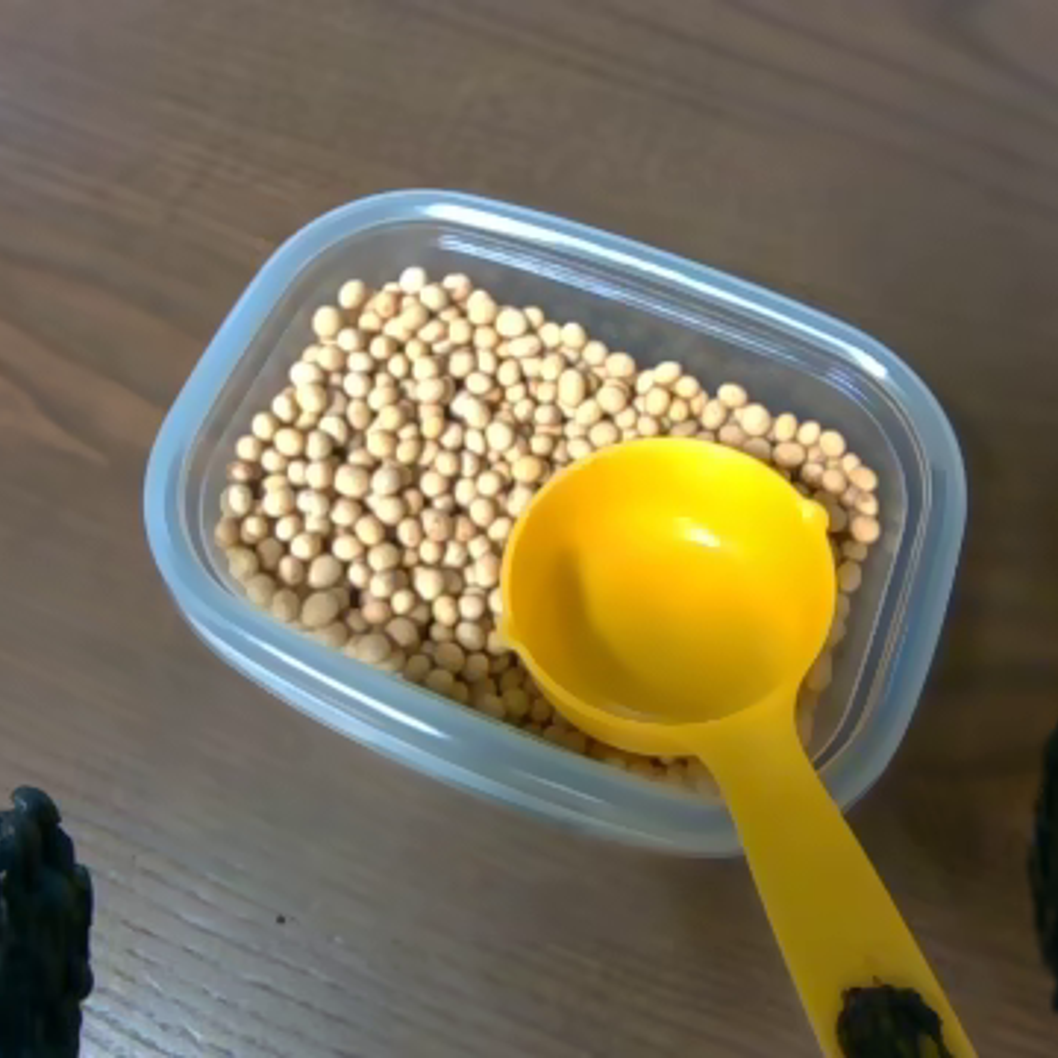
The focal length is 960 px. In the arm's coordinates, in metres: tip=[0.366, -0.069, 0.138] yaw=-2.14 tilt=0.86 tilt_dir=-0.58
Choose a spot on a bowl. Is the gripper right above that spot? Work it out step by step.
Bowl: at (653, 304)
Spot straight below the gripper: (516, 923)
Error right in the picture ≈ 0.030 m
Error up in the picture ≈ 0.130 m
Picture right, in the arm's axes = (cos(yaw), sin(yaw)) = (cos(-2.14), sin(-2.14)) = (-0.539, -0.842)
Picture up, in the arm's axes = (-sin(yaw), cos(yaw)) = (0.842, -0.539)
Move = error right · picture right + error up · picture up = 0.030 · (-0.539, -0.842) + 0.130 · (0.842, -0.539) = (0.093, -0.095) m
Target = tip + move = (0.366, -0.069) + (0.093, -0.095) = (0.459, -0.164) m
Length of the move = √(0.093² + (-0.095)²) = 0.133 m
Lined up (within 0.02 m)? 0.133 ≥ 0.02, so no
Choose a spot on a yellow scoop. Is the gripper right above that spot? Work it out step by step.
Yellow scoop: at (665, 586)
Spot straight below the gripper: (516, 923)
Error right in the picture ≈ 0.033 m
Error up in the picture ≈ 0.070 m
Picture right, in the arm's axes = (cos(yaw), sin(yaw)) = (cos(-2.14), sin(-2.14)) = (-0.539, -0.842)
Picture up, in the arm's axes = (-sin(yaw), cos(yaw)) = (0.842, -0.539)
Move = error right · picture right + error up · picture up = 0.033 · (-0.539, -0.842) + 0.070 · (0.842, -0.539) = (0.041, -0.066) m
Target = tip + move = (0.366, -0.069) + (0.041, -0.066) = (0.407, -0.135) m
Length of the move = √(0.041² + (-0.066)²) = 0.078 m
Lined up (within 0.02 m)? 0.078 ≥ 0.02, so no
